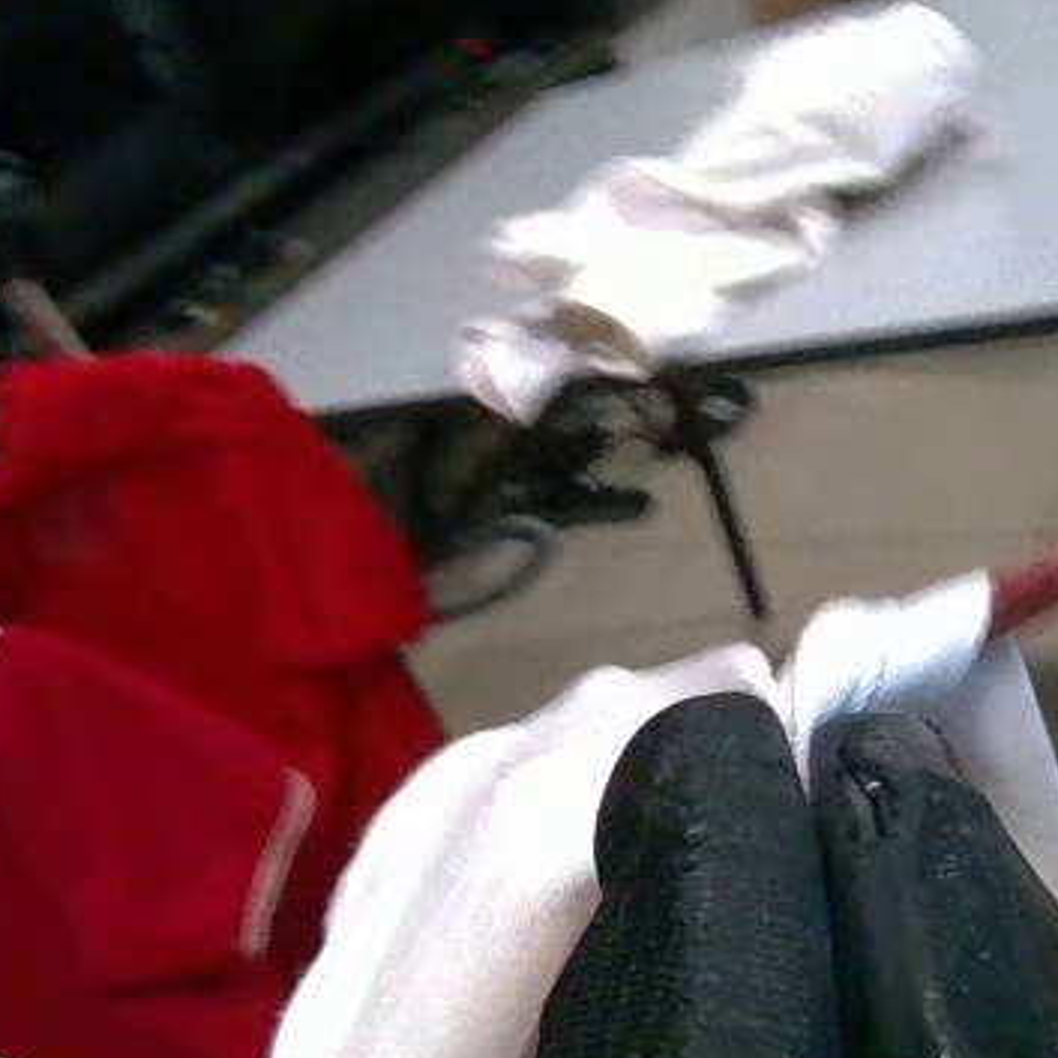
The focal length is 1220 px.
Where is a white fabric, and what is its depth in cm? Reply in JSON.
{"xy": [633, 271], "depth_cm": 64.8}
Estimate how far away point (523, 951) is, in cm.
9.5
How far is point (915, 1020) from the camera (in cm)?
6.0
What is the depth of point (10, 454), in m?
0.630
